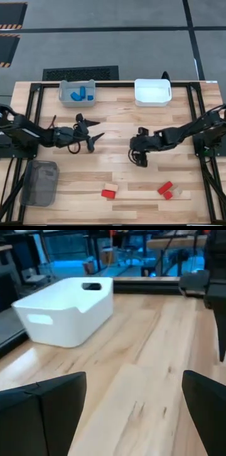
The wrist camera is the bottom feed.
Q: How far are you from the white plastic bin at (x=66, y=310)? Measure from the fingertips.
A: 0.257 m.
